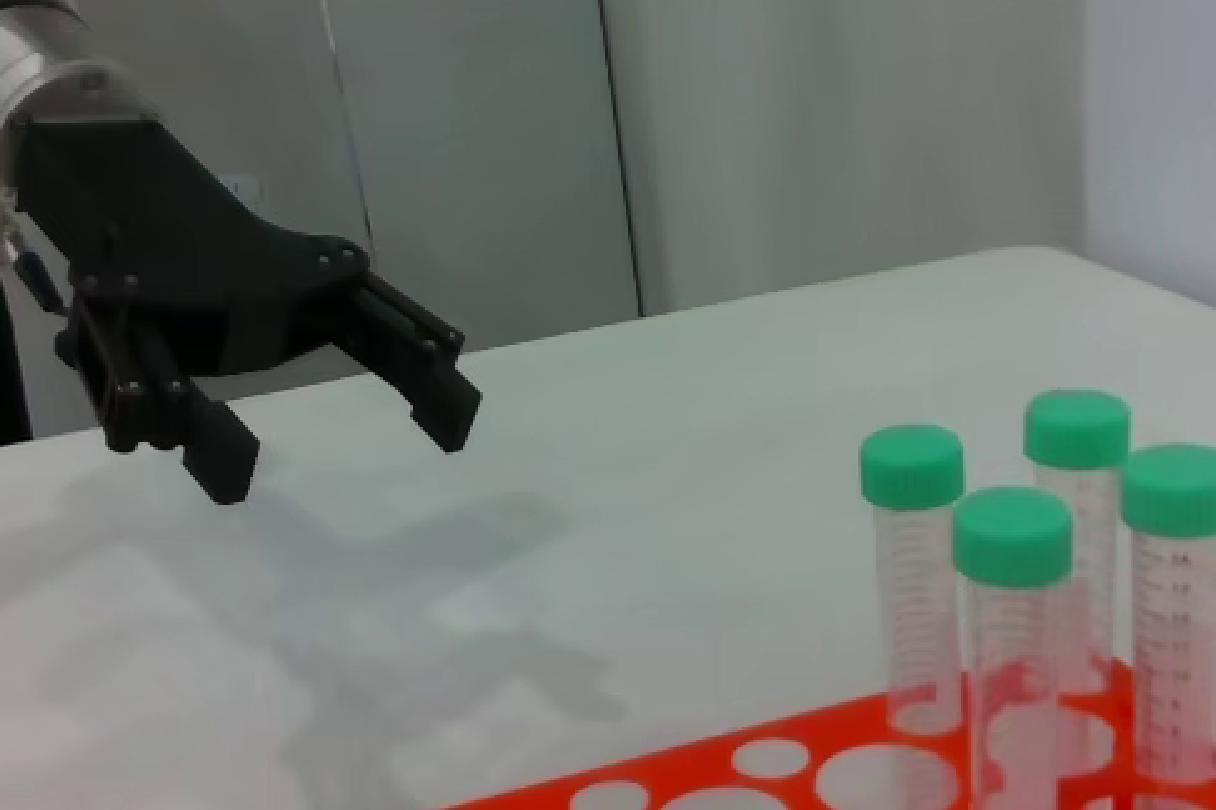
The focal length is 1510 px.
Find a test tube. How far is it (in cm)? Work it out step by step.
Pixel: (912, 463)
Opposite edges: (912, 426), (912, 733)
Size in the image = 733 − 426 = 307 px
Physical size ≈ 7.1 cm
Distance = focal length × physical size / size in the image = 1510 × 7.1 / 307 = 34.9 cm
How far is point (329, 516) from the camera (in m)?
0.643
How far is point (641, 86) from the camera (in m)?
1.662
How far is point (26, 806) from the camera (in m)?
0.463
